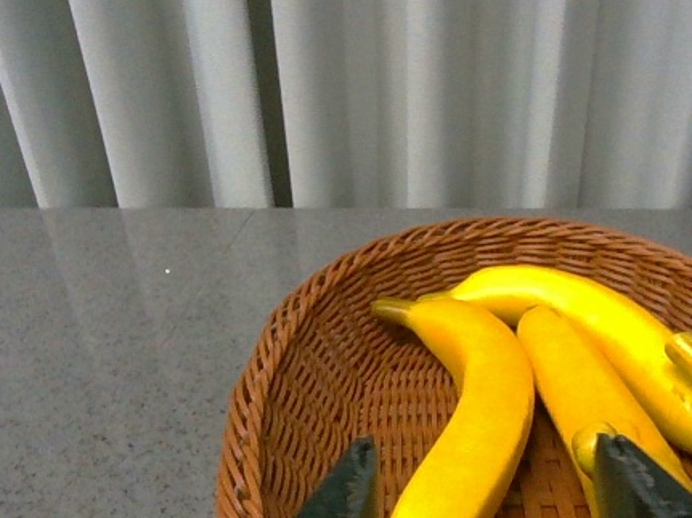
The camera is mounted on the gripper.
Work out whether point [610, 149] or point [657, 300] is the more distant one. point [610, 149]
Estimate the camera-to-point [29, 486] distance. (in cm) 31.4 centimeters
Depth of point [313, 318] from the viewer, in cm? 33.4 centimeters
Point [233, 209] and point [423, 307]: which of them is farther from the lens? point [233, 209]
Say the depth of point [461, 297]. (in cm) 38.2 centimeters
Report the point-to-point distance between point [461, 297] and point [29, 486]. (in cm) 24.7 centimeters
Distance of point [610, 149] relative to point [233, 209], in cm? 37.3 centimeters
